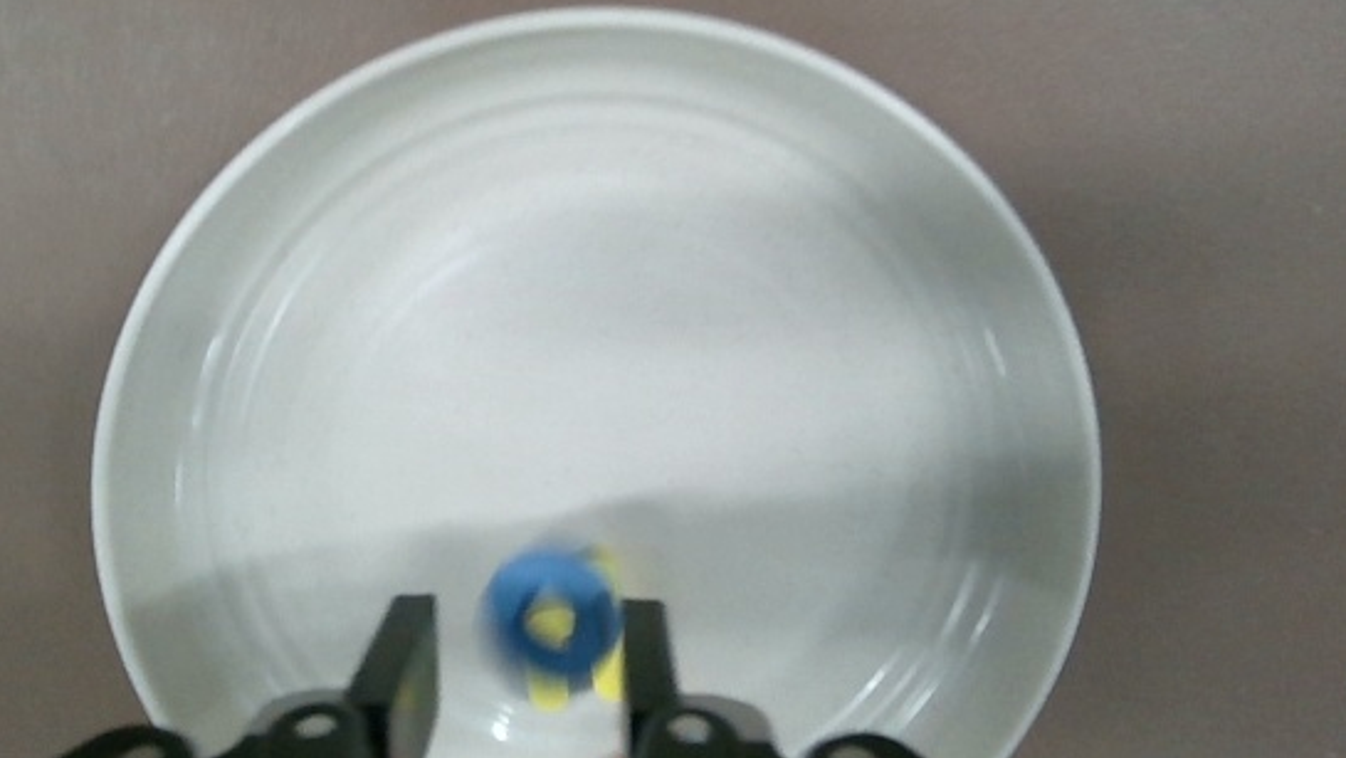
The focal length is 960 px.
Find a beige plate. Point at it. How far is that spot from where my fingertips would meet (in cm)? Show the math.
Where the fingertips would meet: pixel (531, 657), depth ≈ 16.4 cm
Beige plate: pixel (591, 260), depth ≈ 20.0 cm
Ahead = object depth - fingertip depth = 20.0 - 16.4 = 3.6 cm
Right of the fingertips ≈ 1.0 cm
Down from the fingertips ≈ -7.0 cm
Distance = √(ahead² + right² + down²) = √(3.6² + 1.0² + (-7.0)²) = 7.9 cm
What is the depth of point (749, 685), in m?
0.218
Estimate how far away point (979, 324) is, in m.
0.196
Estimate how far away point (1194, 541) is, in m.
0.221
